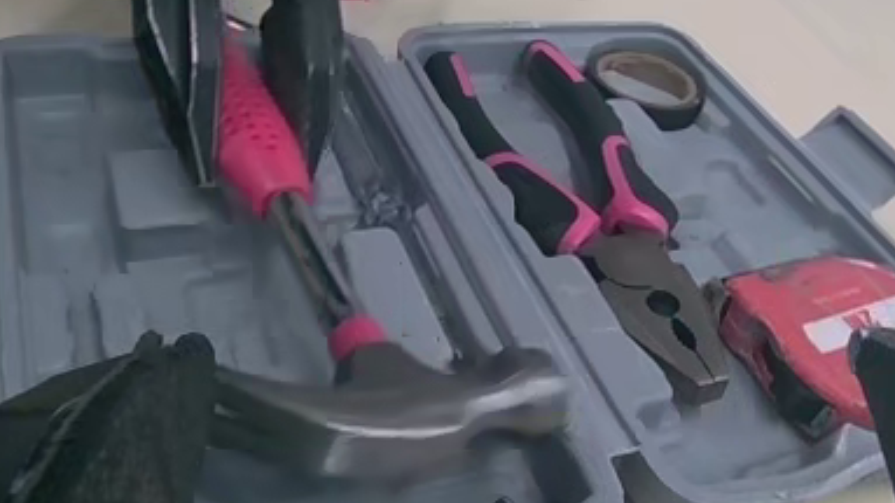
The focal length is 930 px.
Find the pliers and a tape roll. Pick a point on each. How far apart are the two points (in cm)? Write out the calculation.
Pliers: pixel (620, 237), depth ≈ 25.5 cm
Tape roll: pixel (650, 80), depth ≈ 33.3 cm
Offset in the image plane ≈ 6.3 cm
Depth offset = 33.3 - 25.5 = 7.8 cm
Straight-line distance = sqrt(offset in the image plane^2 + depth offset^2) = sqrt(6.3^2 + 7.8^2) = 10.0 cm
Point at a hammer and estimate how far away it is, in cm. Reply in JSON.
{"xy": [396, 419], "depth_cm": 17.4}
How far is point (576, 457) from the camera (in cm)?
19.3
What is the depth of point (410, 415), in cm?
17.5
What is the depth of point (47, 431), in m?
0.07
